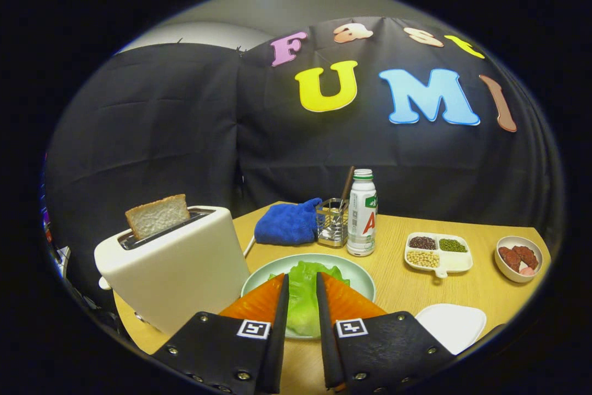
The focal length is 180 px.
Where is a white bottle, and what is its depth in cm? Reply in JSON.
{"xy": [362, 214], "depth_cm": 34.3}
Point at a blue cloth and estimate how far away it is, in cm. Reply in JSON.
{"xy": [287, 224], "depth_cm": 45.4}
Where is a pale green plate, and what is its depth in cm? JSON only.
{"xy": [360, 274], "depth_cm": 26.9}
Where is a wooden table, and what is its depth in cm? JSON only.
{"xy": [410, 287], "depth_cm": 24.2}
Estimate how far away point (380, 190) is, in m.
0.655
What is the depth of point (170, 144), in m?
0.690
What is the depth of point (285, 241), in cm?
43.7
